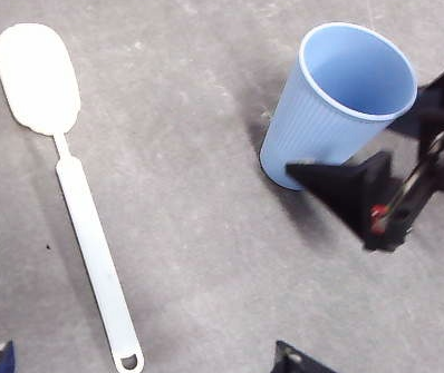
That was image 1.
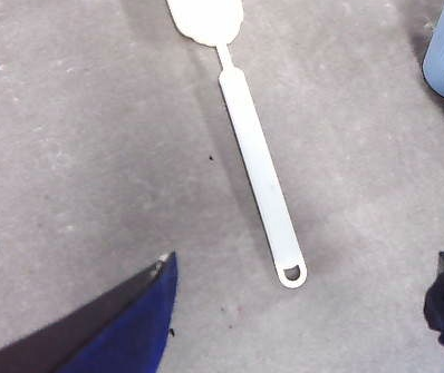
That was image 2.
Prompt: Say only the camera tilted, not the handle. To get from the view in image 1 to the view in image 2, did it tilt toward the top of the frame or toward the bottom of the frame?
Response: toward the bottom of the frame

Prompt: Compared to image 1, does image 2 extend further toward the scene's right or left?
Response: left

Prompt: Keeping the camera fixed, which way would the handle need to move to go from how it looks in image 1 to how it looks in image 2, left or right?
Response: right

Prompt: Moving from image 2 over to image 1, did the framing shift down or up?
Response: up

